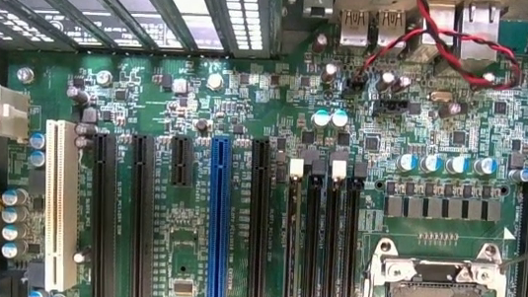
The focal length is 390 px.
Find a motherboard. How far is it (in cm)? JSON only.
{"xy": [208, 193], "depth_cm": 20.6}
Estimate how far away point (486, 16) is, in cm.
17.1
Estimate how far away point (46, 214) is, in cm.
19.2
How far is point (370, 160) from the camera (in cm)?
20.4
